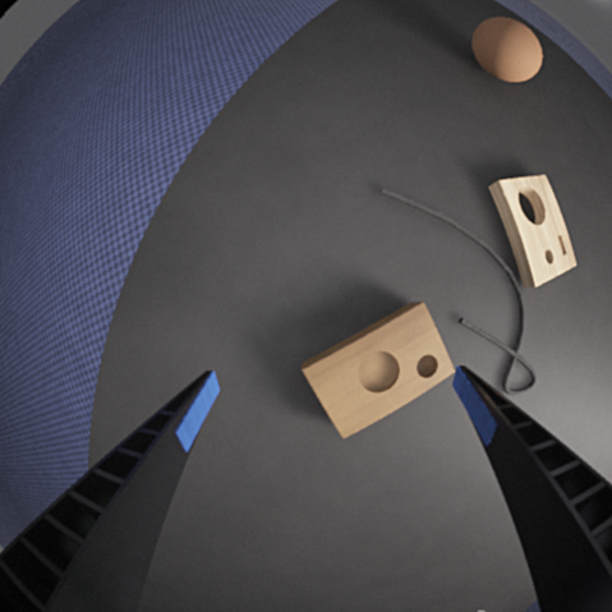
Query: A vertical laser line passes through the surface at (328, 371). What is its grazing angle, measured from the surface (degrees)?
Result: 90
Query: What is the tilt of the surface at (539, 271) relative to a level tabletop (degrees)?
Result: 1
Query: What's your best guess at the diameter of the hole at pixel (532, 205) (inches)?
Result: 1
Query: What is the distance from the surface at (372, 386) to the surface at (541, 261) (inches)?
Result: 5
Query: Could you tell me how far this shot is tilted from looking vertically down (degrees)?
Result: 1
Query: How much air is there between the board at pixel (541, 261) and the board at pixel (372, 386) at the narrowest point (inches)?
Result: 3
